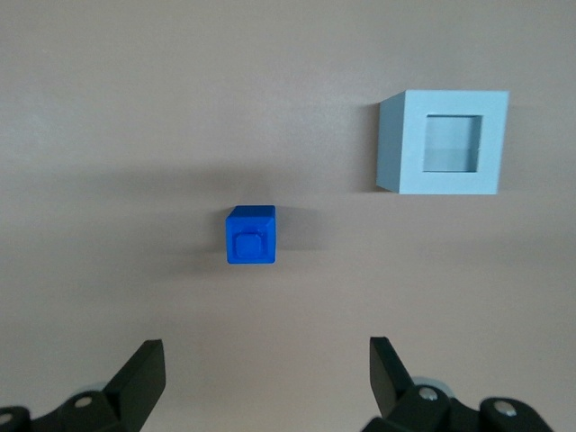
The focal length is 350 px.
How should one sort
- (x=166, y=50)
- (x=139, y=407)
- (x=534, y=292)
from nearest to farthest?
(x=139, y=407) < (x=166, y=50) < (x=534, y=292)

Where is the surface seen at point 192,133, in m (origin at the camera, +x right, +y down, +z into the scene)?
(-0.107, -0.089, 0.370)

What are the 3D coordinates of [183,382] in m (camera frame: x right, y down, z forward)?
(-0.135, 0.206, 0.426)

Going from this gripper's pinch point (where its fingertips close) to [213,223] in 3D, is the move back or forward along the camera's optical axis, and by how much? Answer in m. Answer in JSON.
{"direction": "forward", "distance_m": 0.235}

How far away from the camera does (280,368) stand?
0.427 meters

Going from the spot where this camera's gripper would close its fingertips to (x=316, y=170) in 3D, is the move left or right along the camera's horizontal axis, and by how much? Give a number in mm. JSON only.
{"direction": "right", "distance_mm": 36}

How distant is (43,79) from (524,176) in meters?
0.530

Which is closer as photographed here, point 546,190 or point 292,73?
point 292,73

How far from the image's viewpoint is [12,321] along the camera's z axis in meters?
0.403

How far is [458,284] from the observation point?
413 millimetres

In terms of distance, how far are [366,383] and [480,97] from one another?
0.349 metres

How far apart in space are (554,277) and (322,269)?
28.3cm

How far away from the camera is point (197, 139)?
0.371 meters

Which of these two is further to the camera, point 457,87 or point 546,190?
point 546,190

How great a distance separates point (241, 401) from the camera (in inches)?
17.07

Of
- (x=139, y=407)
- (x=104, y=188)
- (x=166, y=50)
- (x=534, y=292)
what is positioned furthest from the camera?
(x=534, y=292)

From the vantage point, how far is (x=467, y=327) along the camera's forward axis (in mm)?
424

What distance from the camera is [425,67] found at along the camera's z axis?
36.4cm

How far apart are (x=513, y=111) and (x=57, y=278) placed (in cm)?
54.6

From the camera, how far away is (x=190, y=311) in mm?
409

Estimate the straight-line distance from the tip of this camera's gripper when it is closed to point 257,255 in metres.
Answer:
0.163

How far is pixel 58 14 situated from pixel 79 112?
9.4cm

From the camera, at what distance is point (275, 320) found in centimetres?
41.5

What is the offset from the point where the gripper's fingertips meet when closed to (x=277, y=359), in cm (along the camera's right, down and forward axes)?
(-0.8, 12.2, 26.9)

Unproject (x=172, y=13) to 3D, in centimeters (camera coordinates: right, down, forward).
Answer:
(-12.1, -20.4, 34.6)

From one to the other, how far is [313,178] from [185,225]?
0.152 meters

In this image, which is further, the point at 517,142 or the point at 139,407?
the point at 517,142
